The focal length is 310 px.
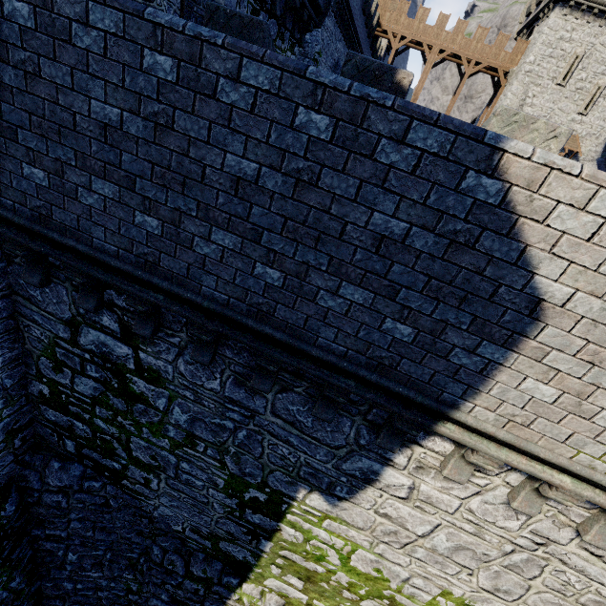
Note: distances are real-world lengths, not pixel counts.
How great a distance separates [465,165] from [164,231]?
305 centimetres

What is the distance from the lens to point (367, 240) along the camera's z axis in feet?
9.55

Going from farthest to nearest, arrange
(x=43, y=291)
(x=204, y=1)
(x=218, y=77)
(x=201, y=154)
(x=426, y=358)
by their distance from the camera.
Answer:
(x=204, y=1), (x=43, y=291), (x=426, y=358), (x=201, y=154), (x=218, y=77)

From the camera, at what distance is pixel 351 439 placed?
4707mm

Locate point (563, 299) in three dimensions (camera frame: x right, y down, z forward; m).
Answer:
(2.29, -0.03, 2.68)

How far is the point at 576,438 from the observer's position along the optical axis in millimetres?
3192

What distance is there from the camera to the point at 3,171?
368 cm

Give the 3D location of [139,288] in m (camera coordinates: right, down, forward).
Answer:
(-2.14, -0.19, 4.02)

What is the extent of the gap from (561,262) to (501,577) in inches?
225

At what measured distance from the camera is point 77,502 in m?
7.40

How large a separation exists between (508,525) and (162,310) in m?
6.15

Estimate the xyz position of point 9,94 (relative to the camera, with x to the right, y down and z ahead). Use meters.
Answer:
(-3.11, -2.22, 3.25)

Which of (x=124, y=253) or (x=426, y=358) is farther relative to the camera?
(x=124, y=253)

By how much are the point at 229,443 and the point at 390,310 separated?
409cm

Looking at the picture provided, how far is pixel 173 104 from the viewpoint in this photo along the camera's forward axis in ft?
9.37

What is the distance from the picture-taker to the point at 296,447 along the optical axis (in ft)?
16.7

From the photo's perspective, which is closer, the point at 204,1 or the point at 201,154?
the point at 201,154

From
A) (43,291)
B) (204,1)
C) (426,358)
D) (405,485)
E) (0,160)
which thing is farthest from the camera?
(204,1)

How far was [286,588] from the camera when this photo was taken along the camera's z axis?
23.7ft

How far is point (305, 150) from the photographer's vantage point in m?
2.72

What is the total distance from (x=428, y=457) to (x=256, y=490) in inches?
133

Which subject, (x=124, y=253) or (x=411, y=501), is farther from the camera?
(x=411, y=501)

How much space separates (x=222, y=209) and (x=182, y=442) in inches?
188
